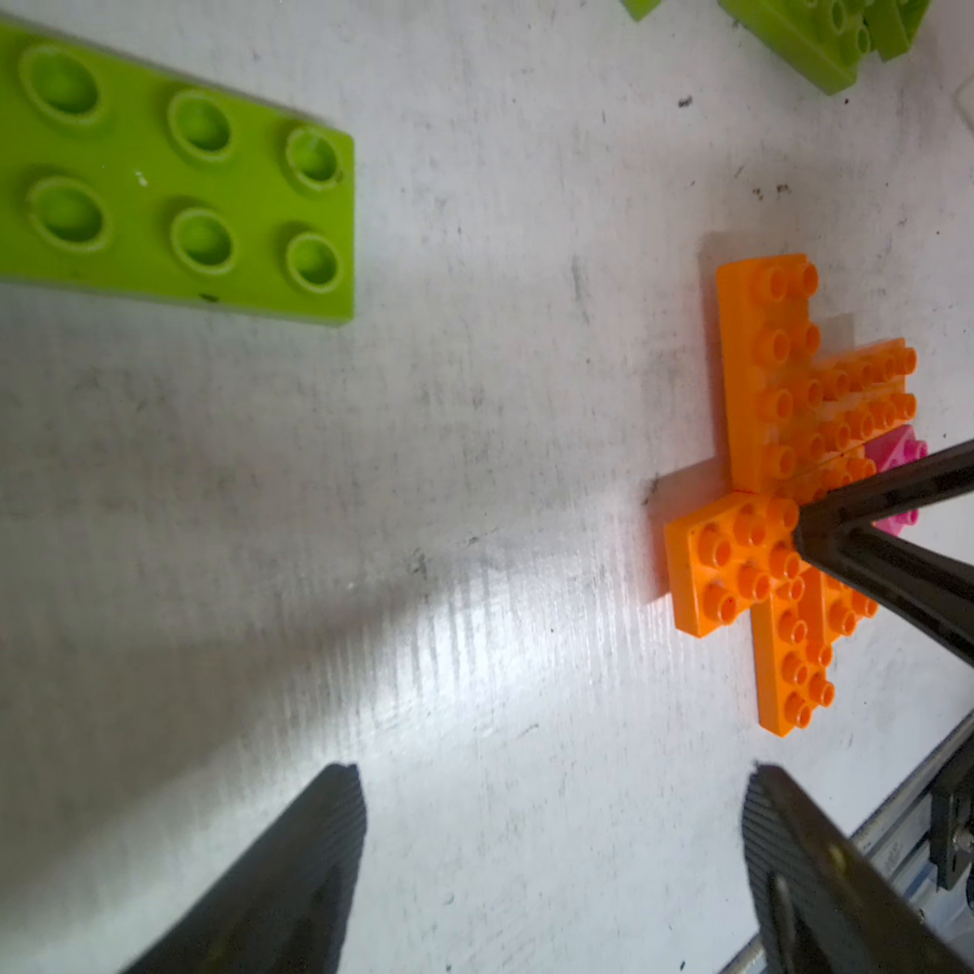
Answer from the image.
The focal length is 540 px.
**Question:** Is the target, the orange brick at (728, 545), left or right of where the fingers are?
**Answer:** right

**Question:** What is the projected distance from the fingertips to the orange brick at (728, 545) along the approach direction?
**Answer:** 0.073 m

